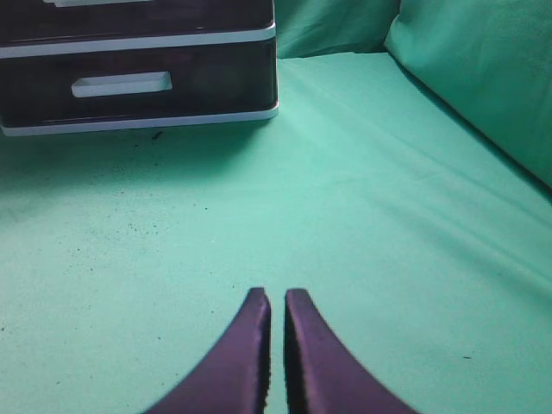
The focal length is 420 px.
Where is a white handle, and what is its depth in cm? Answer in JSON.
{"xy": [153, 81], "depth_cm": 39.1}
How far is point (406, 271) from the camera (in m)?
0.28
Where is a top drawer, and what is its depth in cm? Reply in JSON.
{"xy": [35, 23], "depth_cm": 37.9}
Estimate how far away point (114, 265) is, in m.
0.31
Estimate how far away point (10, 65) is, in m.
0.40
